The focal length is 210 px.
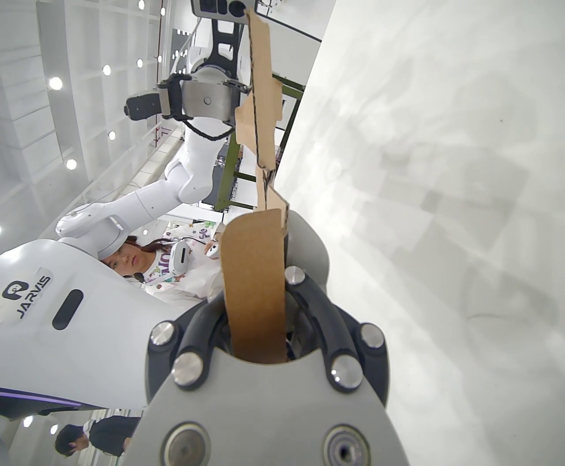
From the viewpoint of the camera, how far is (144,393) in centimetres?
35.6

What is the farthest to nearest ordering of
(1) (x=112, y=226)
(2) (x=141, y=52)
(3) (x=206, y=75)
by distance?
(2) (x=141, y=52), (1) (x=112, y=226), (3) (x=206, y=75)

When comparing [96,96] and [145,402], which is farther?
[96,96]

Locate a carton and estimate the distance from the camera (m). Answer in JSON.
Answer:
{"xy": [254, 273], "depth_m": 0.077}

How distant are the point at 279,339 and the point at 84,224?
0.586 meters

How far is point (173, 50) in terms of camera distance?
5.510m

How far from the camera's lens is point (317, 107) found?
0.488 meters

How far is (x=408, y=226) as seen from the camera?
206 millimetres

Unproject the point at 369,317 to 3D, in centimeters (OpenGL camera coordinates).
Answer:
(10.3, -11.4, -23.4)

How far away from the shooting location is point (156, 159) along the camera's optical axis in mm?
5937

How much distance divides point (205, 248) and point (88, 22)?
18.318 feet

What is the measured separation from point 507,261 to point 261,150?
16.8 centimetres

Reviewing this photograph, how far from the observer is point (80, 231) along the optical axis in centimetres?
45.8

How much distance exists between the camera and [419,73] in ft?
0.706

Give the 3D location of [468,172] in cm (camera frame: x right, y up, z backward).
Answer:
(14.8, 3.5, -15.7)

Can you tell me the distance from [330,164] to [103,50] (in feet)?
20.279

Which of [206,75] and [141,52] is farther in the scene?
[141,52]

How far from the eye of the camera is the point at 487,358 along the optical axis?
122 mm
